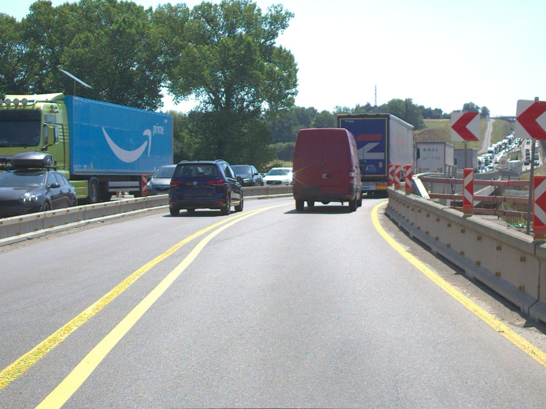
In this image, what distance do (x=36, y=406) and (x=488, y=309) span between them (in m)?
6.94

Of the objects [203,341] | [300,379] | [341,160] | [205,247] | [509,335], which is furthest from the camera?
[341,160]

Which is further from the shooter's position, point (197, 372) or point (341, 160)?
point (341, 160)

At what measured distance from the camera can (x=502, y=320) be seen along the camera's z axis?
12.4 metres

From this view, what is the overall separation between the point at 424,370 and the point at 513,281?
5.18 m

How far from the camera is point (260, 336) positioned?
36.3 ft

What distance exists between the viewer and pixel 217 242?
23.1m

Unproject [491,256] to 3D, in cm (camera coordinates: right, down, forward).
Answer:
(297, 71, 1595)

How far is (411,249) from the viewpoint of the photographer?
21429 mm

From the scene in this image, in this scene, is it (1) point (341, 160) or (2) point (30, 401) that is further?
(1) point (341, 160)

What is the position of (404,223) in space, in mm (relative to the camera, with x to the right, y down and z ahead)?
(3415, 494, 30315)

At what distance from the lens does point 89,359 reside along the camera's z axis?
9.53 meters

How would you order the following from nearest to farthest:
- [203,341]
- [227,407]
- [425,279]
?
[227,407]
[203,341]
[425,279]

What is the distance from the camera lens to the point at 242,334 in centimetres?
1111

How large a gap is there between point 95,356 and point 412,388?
274cm

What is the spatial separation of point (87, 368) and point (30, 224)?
1406cm

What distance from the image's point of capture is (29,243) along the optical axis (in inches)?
882

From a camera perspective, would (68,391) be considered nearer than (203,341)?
Yes

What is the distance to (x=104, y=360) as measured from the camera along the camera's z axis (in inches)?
374

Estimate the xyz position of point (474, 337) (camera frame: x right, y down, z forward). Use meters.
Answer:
(1.92, 1.26, 11.19)

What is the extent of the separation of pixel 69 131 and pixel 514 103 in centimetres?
2725

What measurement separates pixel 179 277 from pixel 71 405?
863cm

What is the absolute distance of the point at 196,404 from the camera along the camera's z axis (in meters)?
7.97
